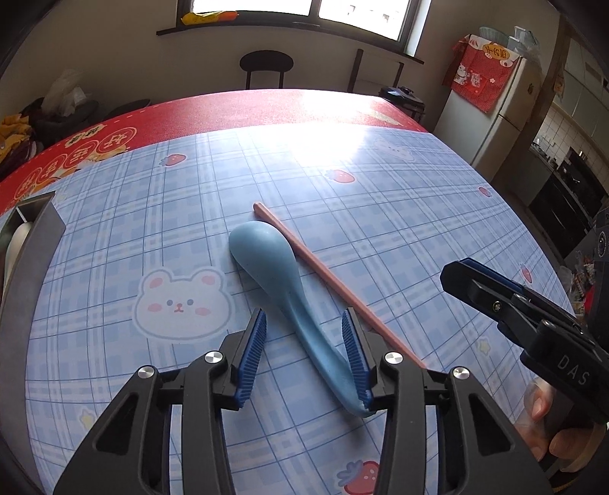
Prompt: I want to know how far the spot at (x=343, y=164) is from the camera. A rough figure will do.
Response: 243 mm

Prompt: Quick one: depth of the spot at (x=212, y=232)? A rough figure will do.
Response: 162 mm

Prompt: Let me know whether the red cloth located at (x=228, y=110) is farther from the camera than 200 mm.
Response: yes

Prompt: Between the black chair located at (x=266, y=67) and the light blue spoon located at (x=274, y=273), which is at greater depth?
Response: the black chair

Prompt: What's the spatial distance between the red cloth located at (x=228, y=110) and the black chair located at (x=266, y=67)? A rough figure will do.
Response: 800 mm

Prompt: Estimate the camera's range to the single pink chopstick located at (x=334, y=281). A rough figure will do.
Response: 147 mm

